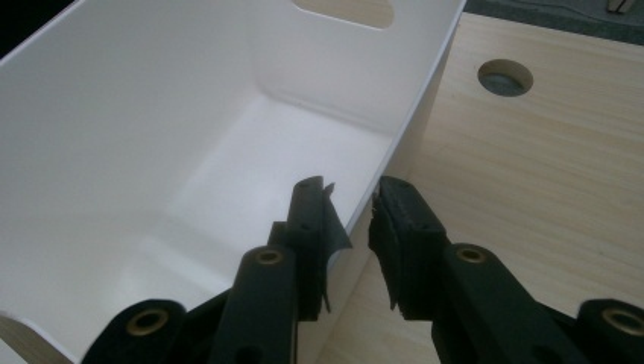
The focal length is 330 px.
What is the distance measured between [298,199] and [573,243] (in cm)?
24.0

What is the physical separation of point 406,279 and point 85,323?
0.754ft

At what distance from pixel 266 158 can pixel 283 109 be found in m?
0.056

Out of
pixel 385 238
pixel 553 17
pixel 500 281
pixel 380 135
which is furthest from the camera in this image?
pixel 553 17

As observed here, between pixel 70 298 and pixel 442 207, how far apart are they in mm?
266

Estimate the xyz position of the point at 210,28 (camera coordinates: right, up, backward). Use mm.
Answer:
(-86, 120, -255)

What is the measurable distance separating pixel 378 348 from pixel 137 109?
0.736 feet

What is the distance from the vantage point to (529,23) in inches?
50.50

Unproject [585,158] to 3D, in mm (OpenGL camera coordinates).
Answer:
(214, 19, -266)

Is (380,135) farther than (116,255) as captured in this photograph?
Yes

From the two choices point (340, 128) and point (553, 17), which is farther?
point (553, 17)

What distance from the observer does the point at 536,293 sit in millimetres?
221

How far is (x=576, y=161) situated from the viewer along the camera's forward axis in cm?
26.5

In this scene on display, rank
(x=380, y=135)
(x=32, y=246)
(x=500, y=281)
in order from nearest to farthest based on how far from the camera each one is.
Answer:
1. (x=500, y=281)
2. (x=32, y=246)
3. (x=380, y=135)

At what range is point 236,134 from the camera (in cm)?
30.5

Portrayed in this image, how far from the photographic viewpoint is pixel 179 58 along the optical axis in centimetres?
23.6

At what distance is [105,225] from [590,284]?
0.334 meters

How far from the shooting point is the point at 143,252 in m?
0.248

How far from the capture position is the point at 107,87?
19.7 cm

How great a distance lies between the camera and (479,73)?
32.7 cm

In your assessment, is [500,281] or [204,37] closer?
[500,281]

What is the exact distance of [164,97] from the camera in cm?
23.5

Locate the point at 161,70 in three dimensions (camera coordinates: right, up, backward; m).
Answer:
(-0.110, 0.077, -0.227)
